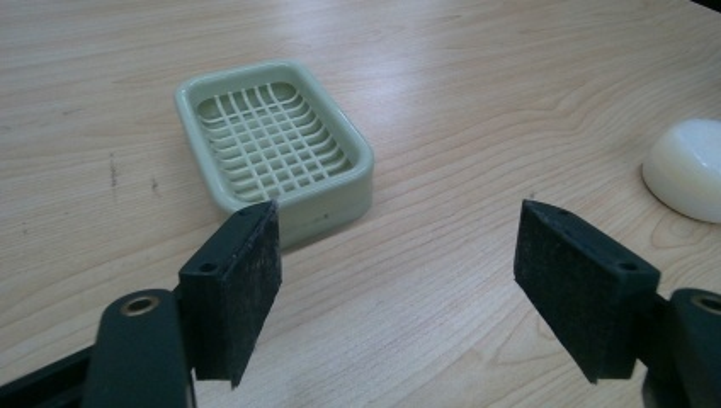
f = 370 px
The distance between the camera and the dish at (x=276, y=141) comes out to 8.8 inches.
From the lens, the soap at (x=686, y=170) is about 8.4 inches away.
The vector from the spot at (x=232, y=296) to the soap at (x=686, y=170) has a length of 10.2 inches.
The spot at (x=366, y=128) is at a depth of 10.2 inches.
The spot at (x=497, y=104) appears at a camera distance of 11.4 inches.
From the spot at (x=267, y=209) to the dish at (x=276, y=141) it is 5.4 inches.
